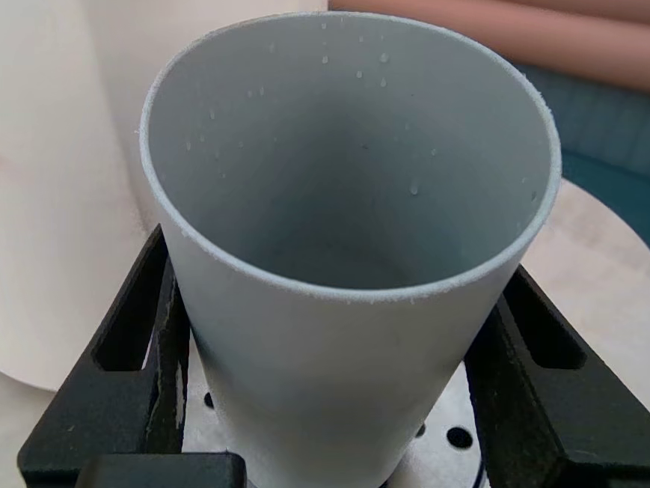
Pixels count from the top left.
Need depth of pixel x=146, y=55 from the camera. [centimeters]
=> Pixel x=146, y=55 sits about 13.5 centimeters away.
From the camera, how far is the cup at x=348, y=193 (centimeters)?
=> 13.6 centimeters from the camera.
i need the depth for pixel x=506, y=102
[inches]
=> Pixel x=506, y=102 sits about 3.8 inches away.
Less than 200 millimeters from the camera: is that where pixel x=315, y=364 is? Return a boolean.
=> true
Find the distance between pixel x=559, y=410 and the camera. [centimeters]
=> That's 8.1 centimeters.
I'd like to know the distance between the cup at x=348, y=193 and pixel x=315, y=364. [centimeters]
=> About 6.8 centimeters, straight-line.
